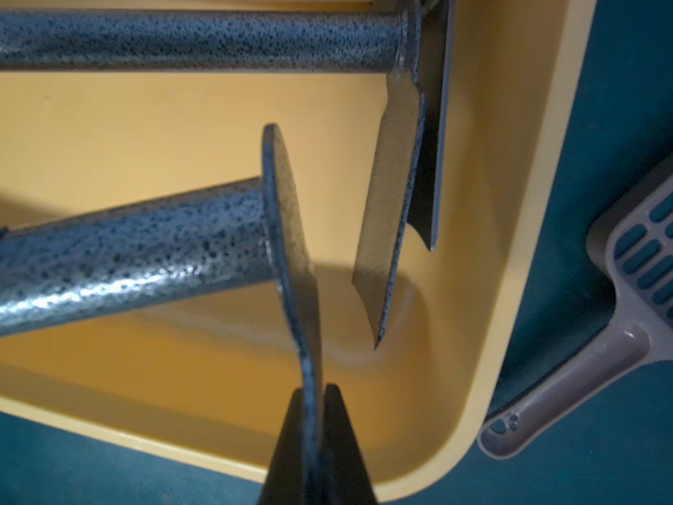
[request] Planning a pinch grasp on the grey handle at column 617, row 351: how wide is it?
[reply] 0.8 inches
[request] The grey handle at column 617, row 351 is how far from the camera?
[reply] 6.4 inches
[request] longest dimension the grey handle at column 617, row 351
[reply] 3.6 inches
